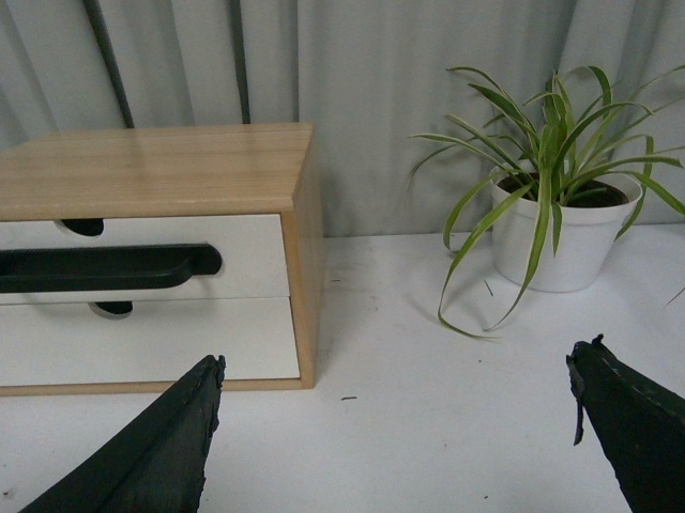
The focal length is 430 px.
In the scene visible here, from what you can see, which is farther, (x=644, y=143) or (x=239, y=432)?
(x=644, y=143)

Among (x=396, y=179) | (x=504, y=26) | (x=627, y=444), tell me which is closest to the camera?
(x=627, y=444)

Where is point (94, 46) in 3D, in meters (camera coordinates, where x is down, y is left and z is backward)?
(-0.280, 0.323, -0.548)

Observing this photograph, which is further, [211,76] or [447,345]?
[211,76]

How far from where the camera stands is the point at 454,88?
583mm

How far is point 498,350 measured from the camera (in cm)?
47.6

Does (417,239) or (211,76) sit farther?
(417,239)

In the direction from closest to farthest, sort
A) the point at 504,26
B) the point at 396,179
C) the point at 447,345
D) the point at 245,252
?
1. the point at 245,252
2. the point at 447,345
3. the point at 504,26
4. the point at 396,179

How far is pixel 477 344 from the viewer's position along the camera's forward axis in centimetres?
48.6

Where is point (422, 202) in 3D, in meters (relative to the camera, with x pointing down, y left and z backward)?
(-0.095, -0.127, -0.685)

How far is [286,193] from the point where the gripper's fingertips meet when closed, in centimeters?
24.5

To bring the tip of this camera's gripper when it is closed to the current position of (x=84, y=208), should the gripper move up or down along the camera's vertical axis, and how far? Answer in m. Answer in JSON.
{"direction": "up", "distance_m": 0.063}

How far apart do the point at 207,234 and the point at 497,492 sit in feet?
1.013

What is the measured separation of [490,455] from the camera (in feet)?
1.195

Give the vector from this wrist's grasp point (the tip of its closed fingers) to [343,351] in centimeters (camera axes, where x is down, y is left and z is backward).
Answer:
(8.0, 0.8, -38.5)

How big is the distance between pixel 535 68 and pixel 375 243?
1.114 feet

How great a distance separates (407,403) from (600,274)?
374 millimetres

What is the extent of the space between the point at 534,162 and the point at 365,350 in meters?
0.339

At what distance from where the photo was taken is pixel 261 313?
378 millimetres

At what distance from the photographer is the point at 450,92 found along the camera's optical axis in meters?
0.586

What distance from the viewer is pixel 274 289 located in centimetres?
36.3

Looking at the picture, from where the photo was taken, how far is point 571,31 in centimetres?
53.0

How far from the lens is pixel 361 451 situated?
14.66 inches

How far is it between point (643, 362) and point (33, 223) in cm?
59.4

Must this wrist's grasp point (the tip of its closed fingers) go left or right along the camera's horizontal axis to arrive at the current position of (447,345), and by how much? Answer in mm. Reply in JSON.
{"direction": "right", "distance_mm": 112}

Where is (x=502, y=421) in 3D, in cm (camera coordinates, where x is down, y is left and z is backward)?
(14.9, -14.8, -39.4)

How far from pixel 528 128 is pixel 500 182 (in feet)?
0.250
